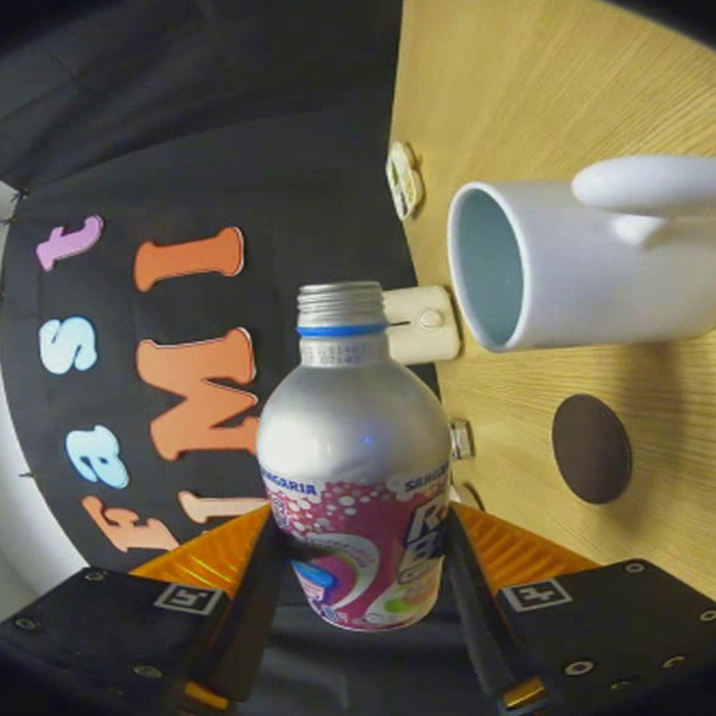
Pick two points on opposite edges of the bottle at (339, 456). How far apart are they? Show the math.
Actual size ≈ 5.6 cm
Endpoints: (257, 456), (449, 456)
Size in the image = 449 - 257 = 192 px
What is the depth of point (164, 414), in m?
0.78
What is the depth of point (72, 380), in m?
0.76
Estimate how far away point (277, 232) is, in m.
0.70
